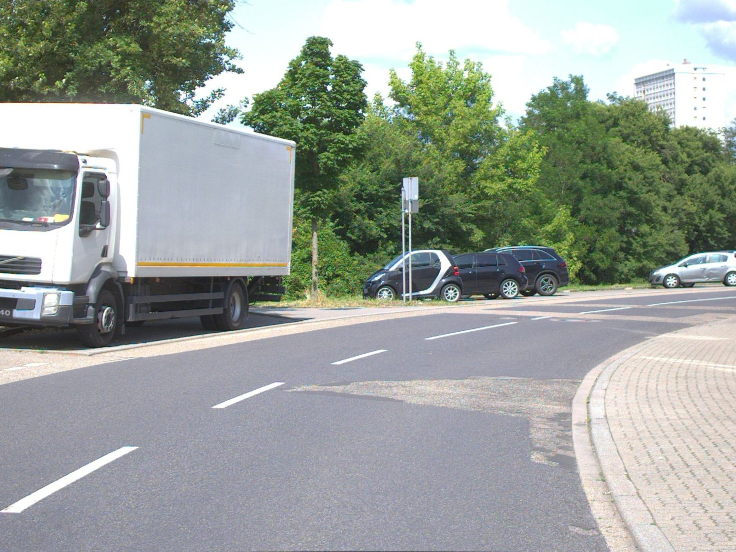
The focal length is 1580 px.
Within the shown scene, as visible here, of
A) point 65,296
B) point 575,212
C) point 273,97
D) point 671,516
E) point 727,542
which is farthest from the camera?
point 575,212

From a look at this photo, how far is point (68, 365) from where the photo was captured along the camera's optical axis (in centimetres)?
2032

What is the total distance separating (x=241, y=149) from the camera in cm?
2668

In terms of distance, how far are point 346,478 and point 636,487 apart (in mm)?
1981

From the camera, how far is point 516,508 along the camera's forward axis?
966 cm

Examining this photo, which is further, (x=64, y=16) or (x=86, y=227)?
(x=64, y=16)

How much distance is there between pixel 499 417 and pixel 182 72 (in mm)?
18175

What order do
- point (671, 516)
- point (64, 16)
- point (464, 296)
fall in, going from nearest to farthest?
point (671, 516) < point (64, 16) < point (464, 296)

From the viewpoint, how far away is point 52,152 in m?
22.3

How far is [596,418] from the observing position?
15.4 m

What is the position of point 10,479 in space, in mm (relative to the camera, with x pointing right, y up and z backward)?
(-2353, -1327, -10364)

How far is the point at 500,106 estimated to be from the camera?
66.1 m

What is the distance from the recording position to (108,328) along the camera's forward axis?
885 inches

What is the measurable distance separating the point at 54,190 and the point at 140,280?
1.85 metres

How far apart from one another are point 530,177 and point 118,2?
127ft

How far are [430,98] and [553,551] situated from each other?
6320 cm

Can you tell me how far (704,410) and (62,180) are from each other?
1015cm

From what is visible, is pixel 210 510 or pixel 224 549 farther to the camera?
pixel 210 510

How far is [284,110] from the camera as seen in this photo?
4053 cm

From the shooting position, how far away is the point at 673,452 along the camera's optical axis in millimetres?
12617

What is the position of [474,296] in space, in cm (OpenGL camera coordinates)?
(302, -56, -4450)

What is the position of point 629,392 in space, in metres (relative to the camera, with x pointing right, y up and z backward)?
(3.01, -1.33, -18.15)

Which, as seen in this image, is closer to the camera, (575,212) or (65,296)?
(65,296)
